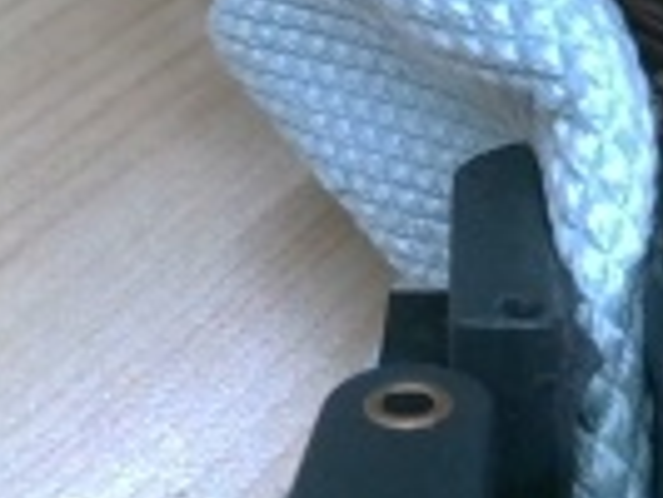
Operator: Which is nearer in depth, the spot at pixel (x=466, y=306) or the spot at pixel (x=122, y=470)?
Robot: Going with the spot at pixel (x=466, y=306).
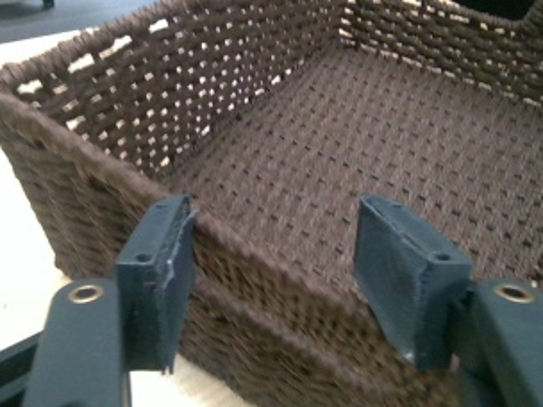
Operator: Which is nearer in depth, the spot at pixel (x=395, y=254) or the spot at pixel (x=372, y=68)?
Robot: Going with the spot at pixel (x=395, y=254).
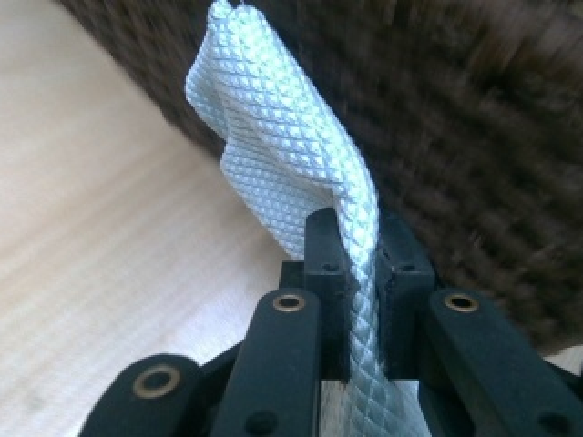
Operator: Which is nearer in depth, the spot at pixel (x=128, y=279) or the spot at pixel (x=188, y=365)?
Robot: Going with the spot at pixel (x=188, y=365).
